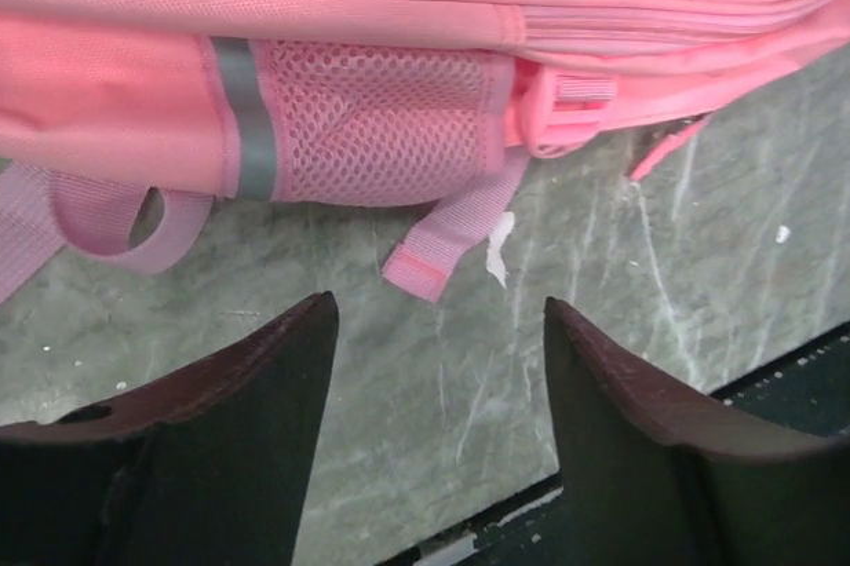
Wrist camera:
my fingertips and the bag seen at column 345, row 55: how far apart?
7 centimeters

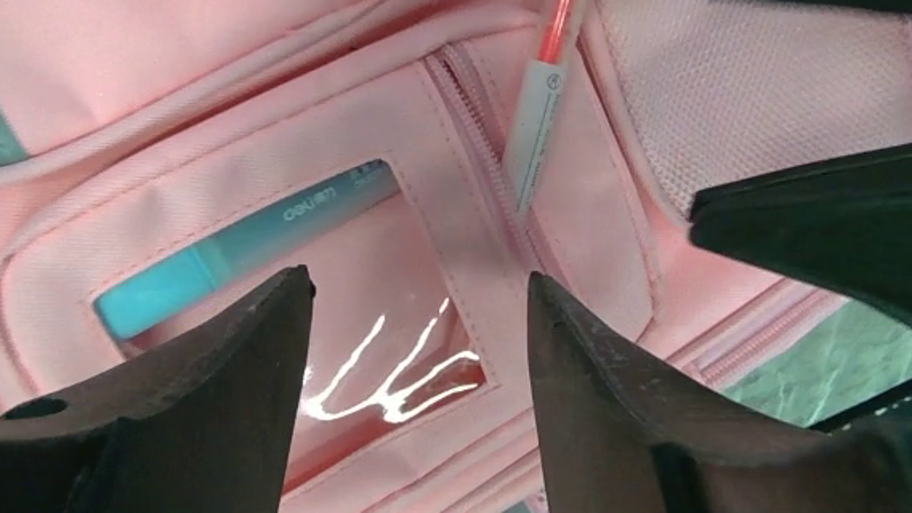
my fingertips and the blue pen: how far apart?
5 centimeters

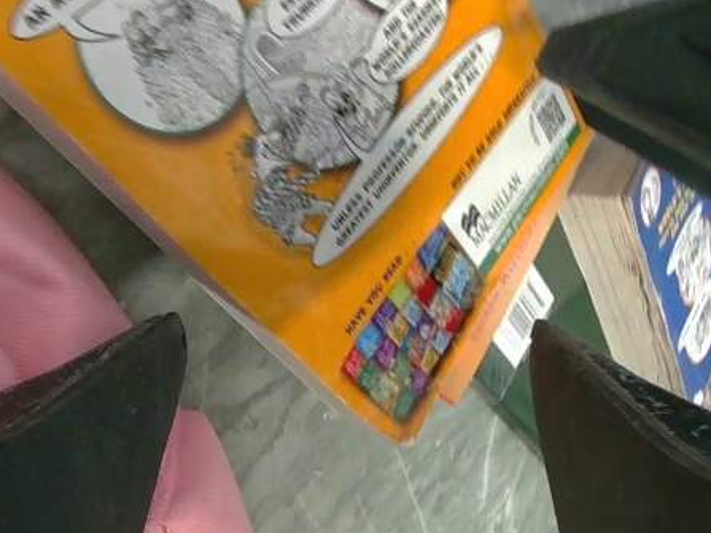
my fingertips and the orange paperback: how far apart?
7 centimeters

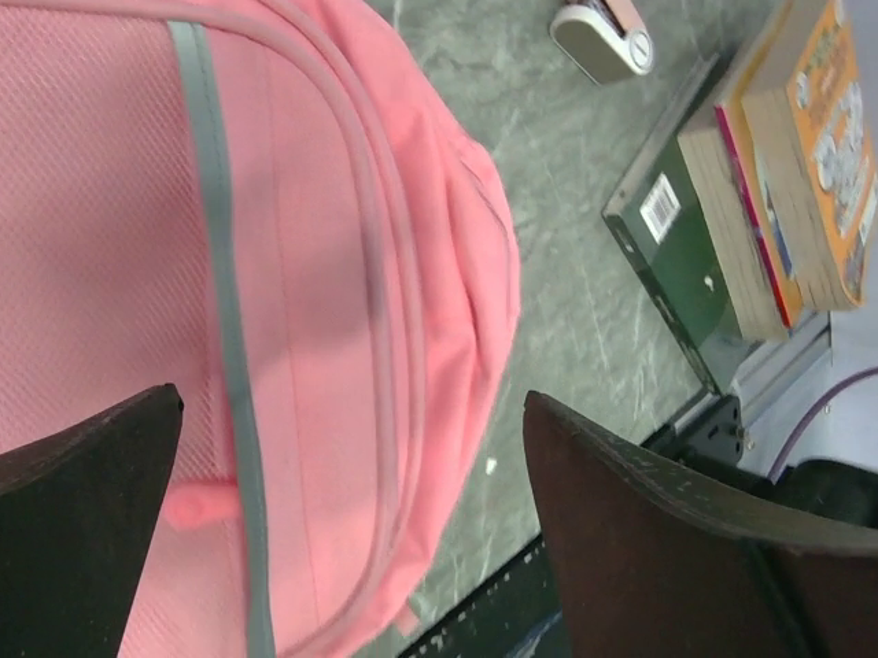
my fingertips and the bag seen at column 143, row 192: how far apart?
9 centimeters

